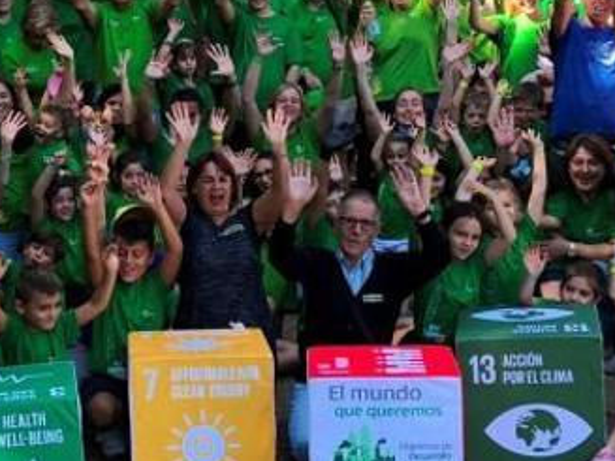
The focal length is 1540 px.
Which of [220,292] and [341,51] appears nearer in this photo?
[220,292]

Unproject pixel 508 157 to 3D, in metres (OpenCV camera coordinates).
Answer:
(1.13, -0.41, 8.70)

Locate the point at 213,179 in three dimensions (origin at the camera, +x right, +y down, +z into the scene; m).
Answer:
(-0.44, -0.24, 7.23)

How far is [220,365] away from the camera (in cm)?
631

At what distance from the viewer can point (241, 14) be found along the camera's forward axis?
9.71m

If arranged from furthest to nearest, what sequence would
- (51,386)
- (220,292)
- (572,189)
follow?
(572,189) > (220,292) > (51,386)

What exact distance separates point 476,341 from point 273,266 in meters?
1.30

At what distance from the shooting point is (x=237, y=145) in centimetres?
910

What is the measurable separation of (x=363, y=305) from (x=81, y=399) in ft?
4.51

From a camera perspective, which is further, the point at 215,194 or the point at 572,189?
the point at 572,189

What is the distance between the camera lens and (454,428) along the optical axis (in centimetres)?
620

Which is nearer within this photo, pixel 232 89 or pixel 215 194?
pixel 215 194

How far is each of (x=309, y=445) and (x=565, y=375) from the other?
3.82 feet

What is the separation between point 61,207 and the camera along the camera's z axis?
763 cm

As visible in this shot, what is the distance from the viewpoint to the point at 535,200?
789cm

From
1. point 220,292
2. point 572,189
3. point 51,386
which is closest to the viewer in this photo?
point 51,386

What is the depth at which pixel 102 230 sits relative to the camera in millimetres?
7353

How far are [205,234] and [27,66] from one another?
2.52 m

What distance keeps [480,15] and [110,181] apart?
10.4 feet

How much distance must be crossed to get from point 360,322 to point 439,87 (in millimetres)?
2753

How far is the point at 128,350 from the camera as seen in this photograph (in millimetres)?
6547

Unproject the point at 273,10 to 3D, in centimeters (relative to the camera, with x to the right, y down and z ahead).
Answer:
(-21, -138, 965)

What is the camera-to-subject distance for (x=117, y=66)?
940cm
